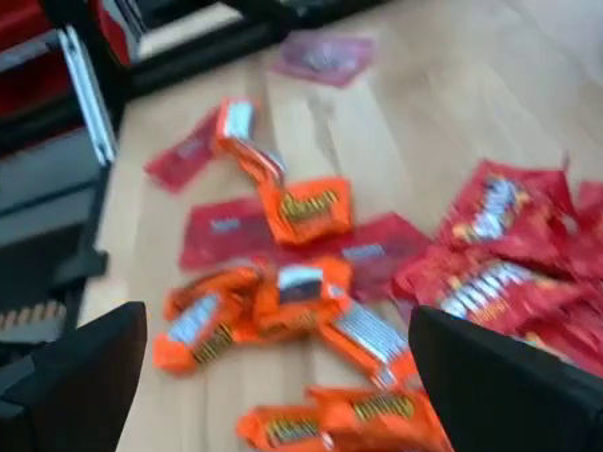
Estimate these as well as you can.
1. Suppose a depth sensor read the orange candy wrapper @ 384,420 as exactly as far away as the red packet @ 324,59, and the reading for the red packet @ 324,59 was accurate. Was the reading for the orange candy wrapper too high or too low?
too high
2. Which would a lidar pulse from the camera bounce back from later: the red packet @ 324,59 or the orange candy wrapper?
the red packet
